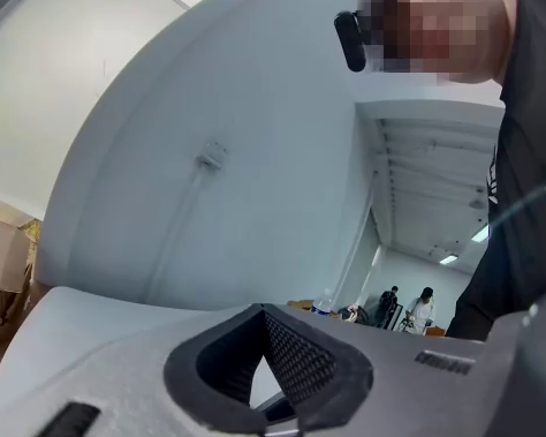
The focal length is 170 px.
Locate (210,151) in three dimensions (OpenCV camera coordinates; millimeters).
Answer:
(-199, -216, 517)

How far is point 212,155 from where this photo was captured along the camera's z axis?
1.719 ft

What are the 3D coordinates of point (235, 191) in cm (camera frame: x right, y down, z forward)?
(-13.9, -10.0, 63.4)

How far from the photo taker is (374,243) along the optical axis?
3.929 meters

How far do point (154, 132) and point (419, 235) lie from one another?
475.1 cm

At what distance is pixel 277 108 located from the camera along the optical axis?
0.684 m

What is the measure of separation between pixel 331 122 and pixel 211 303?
4.021 feet

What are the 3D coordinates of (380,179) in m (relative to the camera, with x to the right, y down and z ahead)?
(1.492, -0.540, 2.192)

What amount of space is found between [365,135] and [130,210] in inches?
76.60

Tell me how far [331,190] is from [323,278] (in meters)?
0.782

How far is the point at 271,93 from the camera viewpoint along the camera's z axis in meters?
0.642

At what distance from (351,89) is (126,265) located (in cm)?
179.2

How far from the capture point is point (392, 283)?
165.31 inches

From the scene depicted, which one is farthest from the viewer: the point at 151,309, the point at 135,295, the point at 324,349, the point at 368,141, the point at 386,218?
the point at 386,218

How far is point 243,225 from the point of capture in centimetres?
69.7

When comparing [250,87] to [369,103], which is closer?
[250,87]

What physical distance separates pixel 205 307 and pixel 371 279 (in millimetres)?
5087

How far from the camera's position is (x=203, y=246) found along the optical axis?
58.0cm

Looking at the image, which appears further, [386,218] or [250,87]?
[386,218]

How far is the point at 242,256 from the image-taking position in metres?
0.728

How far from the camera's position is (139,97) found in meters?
0.326

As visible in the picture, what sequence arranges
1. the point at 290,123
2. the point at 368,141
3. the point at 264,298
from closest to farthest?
the point at 290,123 < the point at 264,298 < the point at 368,141

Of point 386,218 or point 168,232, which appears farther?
point 386,218
